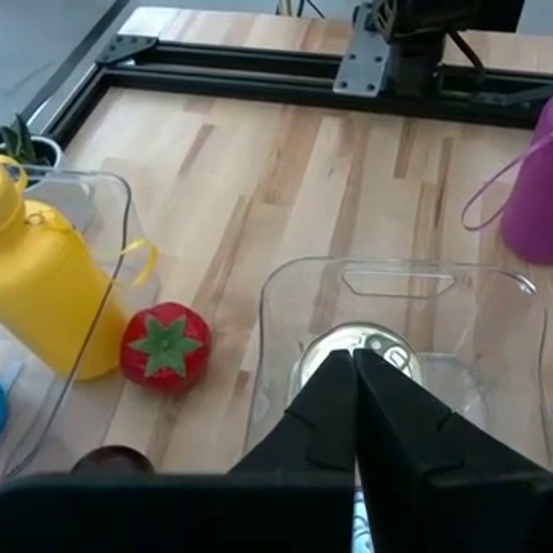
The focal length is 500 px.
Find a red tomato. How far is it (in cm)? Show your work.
Position in the image: (166, 344)
Opposite edges: (152, 389), (180, 304)
Span in pixels = sqrt((180 - 152)**2 + (389 - 304)**2) = 89 px
True span ~ 6.2 cm
Distance = focal length * true span / span in pixels = 500 * 6.2 / 89 = 34.8 cm
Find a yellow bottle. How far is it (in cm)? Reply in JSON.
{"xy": [22, 268], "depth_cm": 28.4}
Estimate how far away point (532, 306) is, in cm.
40.8
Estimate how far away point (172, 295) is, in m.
0.434
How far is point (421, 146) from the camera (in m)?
0.521
